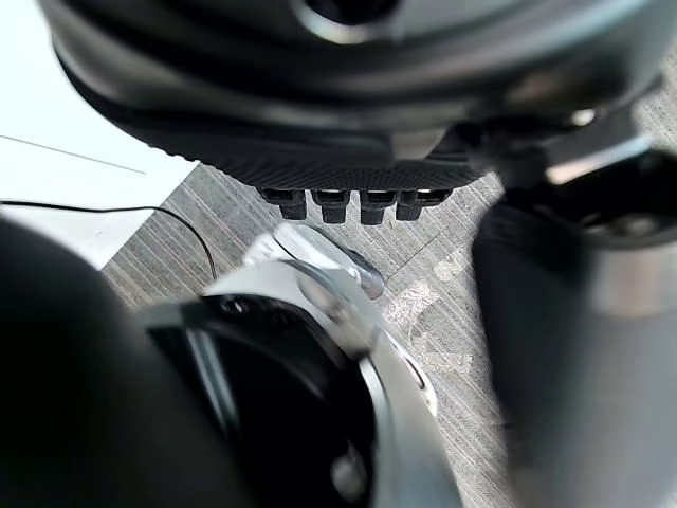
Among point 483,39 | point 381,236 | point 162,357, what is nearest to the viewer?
point 483,39

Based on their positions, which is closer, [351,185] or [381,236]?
[351,185]

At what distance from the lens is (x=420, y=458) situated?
0.066 m

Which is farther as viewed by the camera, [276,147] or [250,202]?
[250,202]

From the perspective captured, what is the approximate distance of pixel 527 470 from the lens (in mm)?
49

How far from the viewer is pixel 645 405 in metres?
0.042

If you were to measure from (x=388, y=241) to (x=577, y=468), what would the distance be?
57.5 cm

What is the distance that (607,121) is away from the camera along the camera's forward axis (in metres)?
0.041

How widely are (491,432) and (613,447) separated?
741 mm

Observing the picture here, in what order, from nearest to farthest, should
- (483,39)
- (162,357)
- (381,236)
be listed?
(483,39)
(162,357)
(381,236)

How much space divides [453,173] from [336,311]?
5.9 cm

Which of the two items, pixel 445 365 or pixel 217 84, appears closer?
pixel 217 84

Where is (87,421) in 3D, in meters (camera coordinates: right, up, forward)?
(-0.036, -0.021, 0.043)

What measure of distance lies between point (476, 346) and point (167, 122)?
681 mm

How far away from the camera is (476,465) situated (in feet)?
2.221

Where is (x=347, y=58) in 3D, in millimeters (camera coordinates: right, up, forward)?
(-1, 24, 36)

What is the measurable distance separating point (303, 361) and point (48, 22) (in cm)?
6.9

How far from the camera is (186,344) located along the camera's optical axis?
7.0cm

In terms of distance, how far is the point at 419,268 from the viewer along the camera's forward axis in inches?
24.43

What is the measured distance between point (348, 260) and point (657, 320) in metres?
0.560

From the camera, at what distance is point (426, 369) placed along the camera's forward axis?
65.2cm

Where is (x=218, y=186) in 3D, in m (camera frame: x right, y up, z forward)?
(-0.283, 0.176, 0.664)

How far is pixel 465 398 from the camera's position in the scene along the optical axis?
2.148ft
